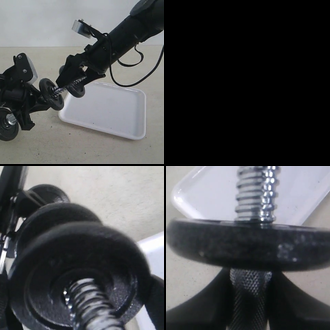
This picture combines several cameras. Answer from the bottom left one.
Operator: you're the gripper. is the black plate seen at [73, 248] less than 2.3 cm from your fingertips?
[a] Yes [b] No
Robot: [b]
